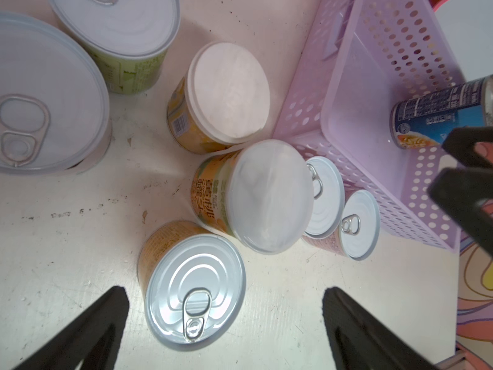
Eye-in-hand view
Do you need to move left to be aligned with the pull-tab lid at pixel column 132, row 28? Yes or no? yes
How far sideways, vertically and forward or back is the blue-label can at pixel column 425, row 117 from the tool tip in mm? 328 millimeters to the right, 24 millimeters up and 281 millimeters forward from the fingertips.
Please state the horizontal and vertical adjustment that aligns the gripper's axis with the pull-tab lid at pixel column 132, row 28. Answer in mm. The alignment correction needed for the pull-tab lid at pixel column 132, row 28 in the end effector's frame is 56 millimeters to the left and 109 millimeters up.
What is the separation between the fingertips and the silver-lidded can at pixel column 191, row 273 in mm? Estimated at 53 millimeters.
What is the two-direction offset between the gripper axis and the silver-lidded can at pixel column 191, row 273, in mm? The in-plane displacement from the gripper axis to the silver-lidded can at pixel column 191, row 273 amounts to 22 millimeters to the left and 29 millimeters down.
